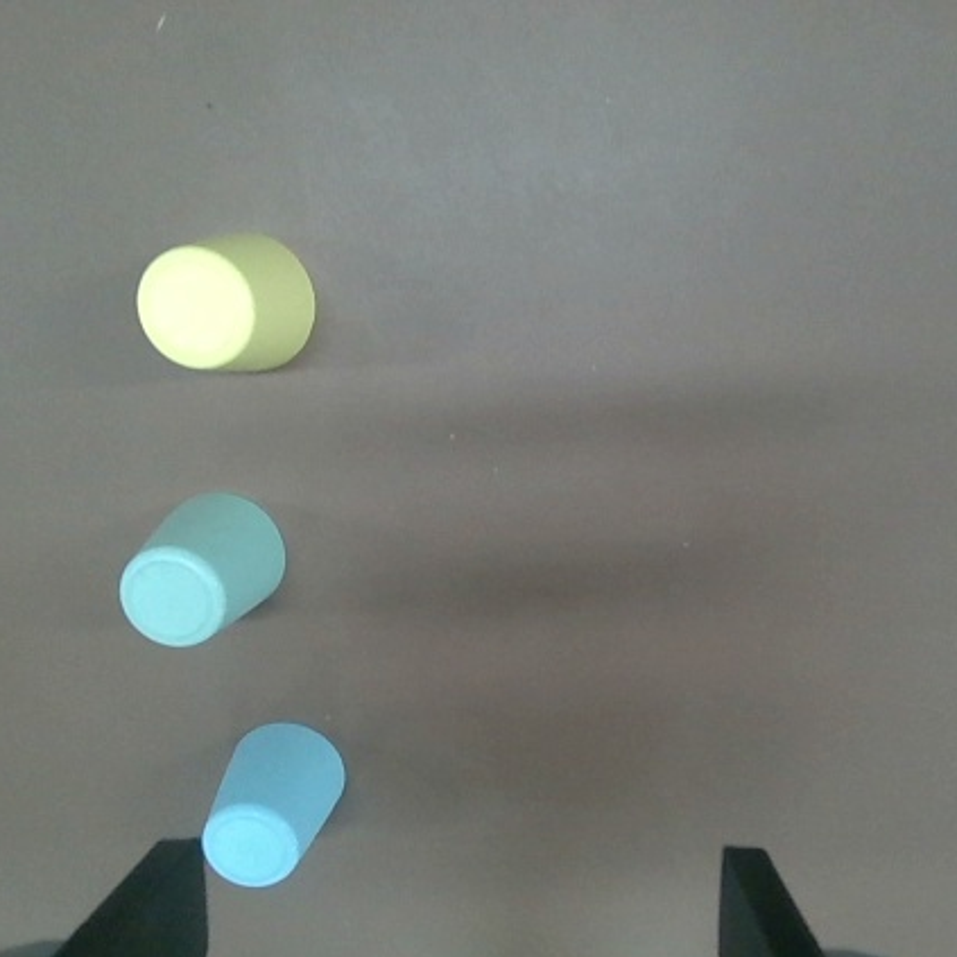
Prompt: Can u tell how long the light blue cup at 213,559 is
Use centimetres. Answer in JSON.
Response: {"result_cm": 10.0}

Prompt: The light blue cup at 213,559 width (centimetres)? Answer in JSON.
Response: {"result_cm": 6.6}

Prompt: Please tell me the depth of the yellow cup at 222,304 as seen from the camera. Use centimetres. Answer in JSON.
Response: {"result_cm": 41.2}

